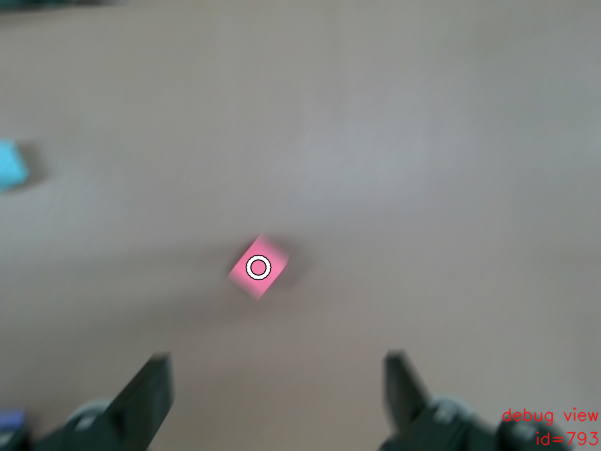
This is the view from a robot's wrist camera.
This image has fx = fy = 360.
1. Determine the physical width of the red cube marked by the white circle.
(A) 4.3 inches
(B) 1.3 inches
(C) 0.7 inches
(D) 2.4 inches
(D) 2.4 inches
